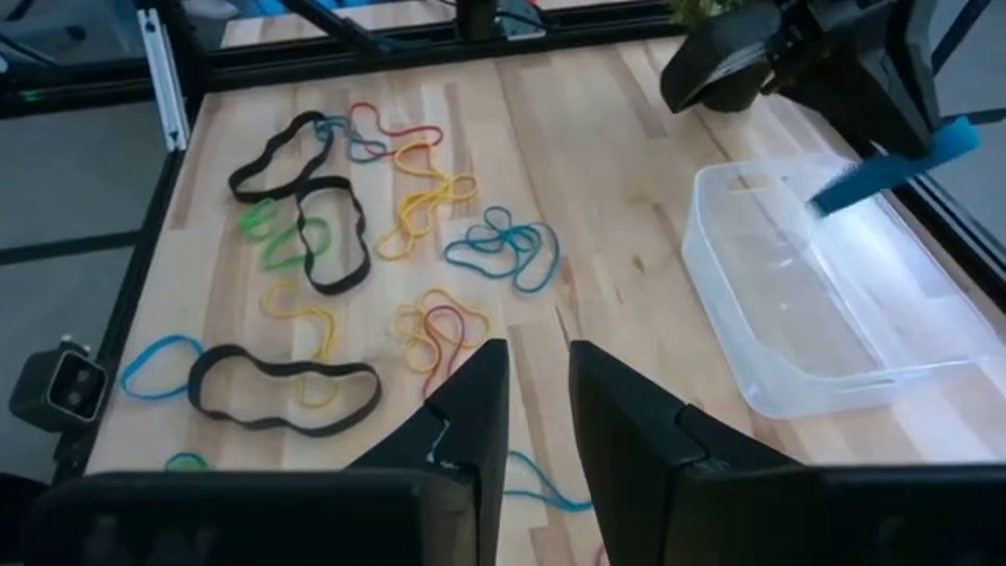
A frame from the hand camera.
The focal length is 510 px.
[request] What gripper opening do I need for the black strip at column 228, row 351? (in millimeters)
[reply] About 50mm across.
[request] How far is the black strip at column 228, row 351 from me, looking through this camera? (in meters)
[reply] The depth is 0.412m.
